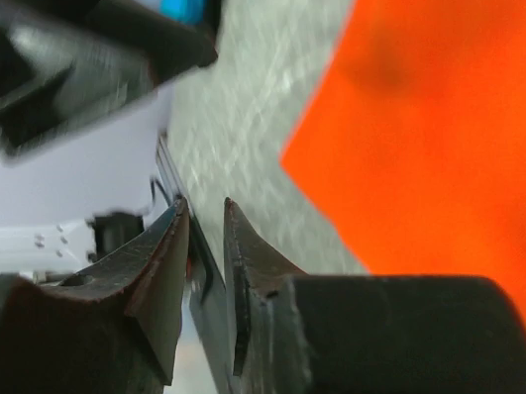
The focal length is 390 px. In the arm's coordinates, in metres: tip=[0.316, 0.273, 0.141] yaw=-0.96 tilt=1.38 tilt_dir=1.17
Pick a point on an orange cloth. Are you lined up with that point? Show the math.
Orange cloth: at (407, 148)
Going straight down, the gripper lands at: (429, 209)
Gap right in the picture ≈ -0.010 m
Gap up in the picture ≈ 0.030 m
Picture right, in the arm's axes = (cos(yaw), sin(yaw)) = (cos(-0.96), sin(-0.96)) = (0.574, -0.819)
Picture up, in the arm's axes = (-sin(yaw), cos(yaw)) = (0.819, 0.574)
Move = gap right × picture right + gap up × picture up = -0.010 × (0.574, -0.819) + 0.030 × (0.819, 0.574) = (0.019, 0.025) m
Goal = tip + move = (0.316, 0.273) + (0.019, 0.025) = (0.335, 0.298) m
Distance to move = √(0.019² + 0.025²) = 0.031 m
Lined up (within 0.02 m)? 0.031 ≥ 0.02, so no
